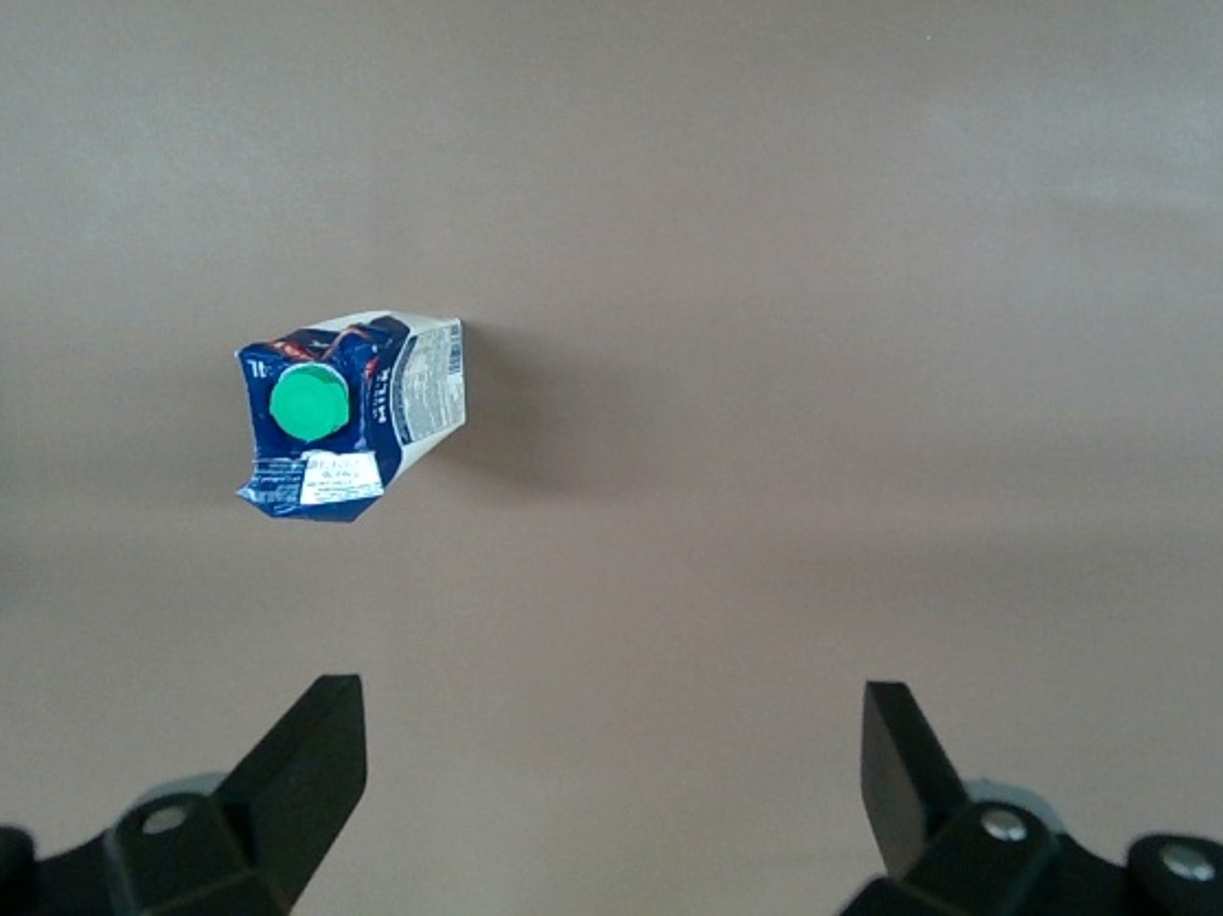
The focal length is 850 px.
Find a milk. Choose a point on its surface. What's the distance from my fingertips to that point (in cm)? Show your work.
Where the fingertips would meet: at (622, 702), depth ≈ 16.4 cm
Milk: at (345, 413), depth ≈ 36.1 cm
Ahead = object depth - fingertip depth = 36.1 - 16.4 = 19.7 cm
Right of the fingertips ≈ -13.1 cm
Down from the fingertips ≈ -5.1 cm
Total distance = √(ahead² + right² + down²) = √(19.7² + (-13.1)² + (-5.1)²) = 24.2 cm
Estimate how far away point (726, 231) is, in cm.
55.8
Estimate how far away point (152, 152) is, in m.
0.533
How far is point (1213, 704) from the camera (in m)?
0.625
